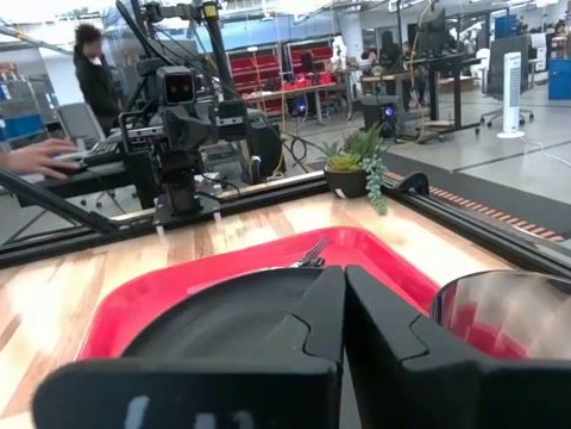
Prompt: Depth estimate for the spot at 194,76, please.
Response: about 0.6 metres

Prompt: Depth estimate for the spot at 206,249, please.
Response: about 0.6 metres

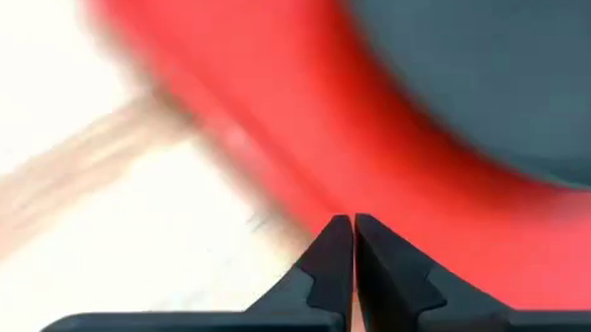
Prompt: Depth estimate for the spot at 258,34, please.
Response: about 0.2 metres

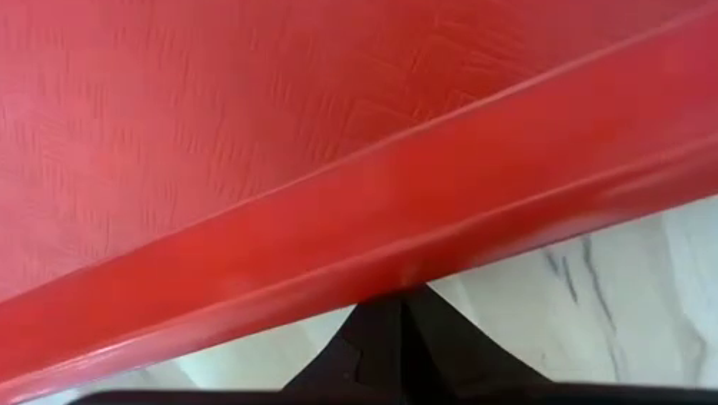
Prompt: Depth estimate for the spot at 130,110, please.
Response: about 0.1 metres

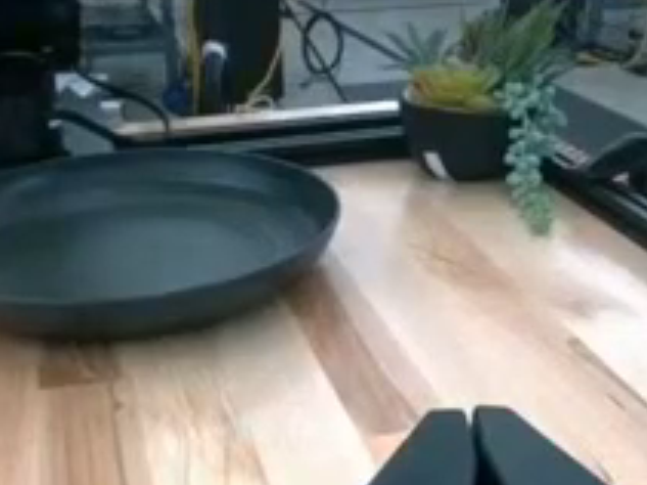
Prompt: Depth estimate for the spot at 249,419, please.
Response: about 0.4 metres

